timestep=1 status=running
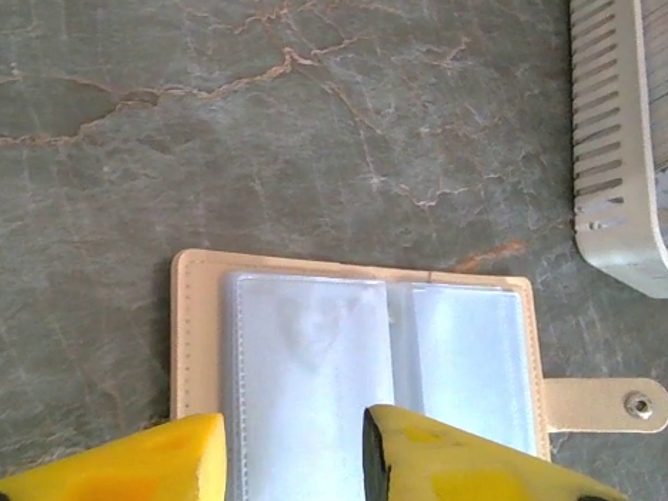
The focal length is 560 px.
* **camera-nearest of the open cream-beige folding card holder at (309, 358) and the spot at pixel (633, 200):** the open cream-beige folding card holder at (309, 358)
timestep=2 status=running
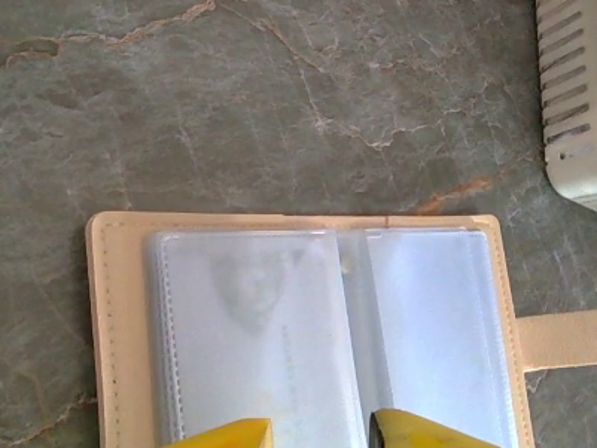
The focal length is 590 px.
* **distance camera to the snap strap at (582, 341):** 23 centimetres
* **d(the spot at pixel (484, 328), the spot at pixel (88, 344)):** 14 centimetres
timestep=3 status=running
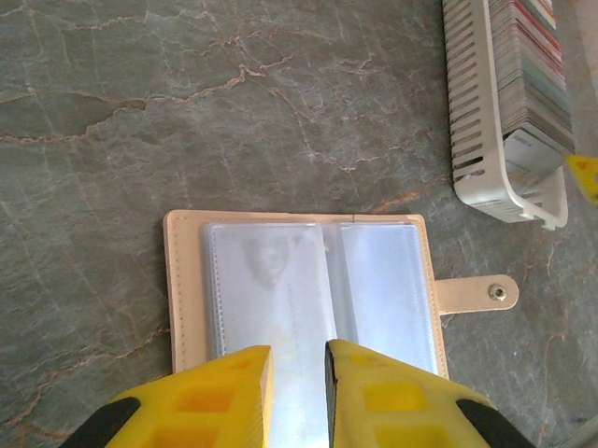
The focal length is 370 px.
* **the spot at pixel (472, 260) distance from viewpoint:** 27 centimetres
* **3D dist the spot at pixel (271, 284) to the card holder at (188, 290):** 3 centimetres
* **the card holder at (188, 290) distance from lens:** 13 centimetres
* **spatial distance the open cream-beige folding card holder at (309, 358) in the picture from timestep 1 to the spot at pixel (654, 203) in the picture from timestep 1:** 18 centimetres
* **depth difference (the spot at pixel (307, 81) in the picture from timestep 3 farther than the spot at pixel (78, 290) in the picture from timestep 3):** 8 centimetres
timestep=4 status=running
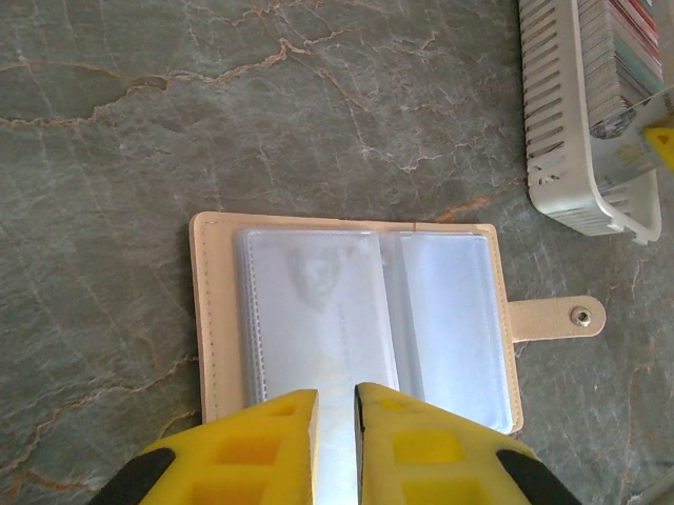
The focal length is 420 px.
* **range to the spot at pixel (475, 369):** 19 centimetres
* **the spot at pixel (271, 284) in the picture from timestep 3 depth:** 15 centimetres
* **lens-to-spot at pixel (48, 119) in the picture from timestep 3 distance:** 12 centimetres
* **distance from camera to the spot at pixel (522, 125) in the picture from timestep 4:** 27 centimetres
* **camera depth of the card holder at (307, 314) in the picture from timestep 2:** 16 centimetres
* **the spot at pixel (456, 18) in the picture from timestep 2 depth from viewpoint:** 26 centimetres
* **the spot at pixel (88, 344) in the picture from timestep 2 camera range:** 14 centimetres
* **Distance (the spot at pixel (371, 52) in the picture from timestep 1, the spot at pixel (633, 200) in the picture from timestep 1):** 14 centimetres
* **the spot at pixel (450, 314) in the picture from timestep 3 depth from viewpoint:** 24 centimetres
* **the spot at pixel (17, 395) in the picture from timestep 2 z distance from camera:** 13 centimetres
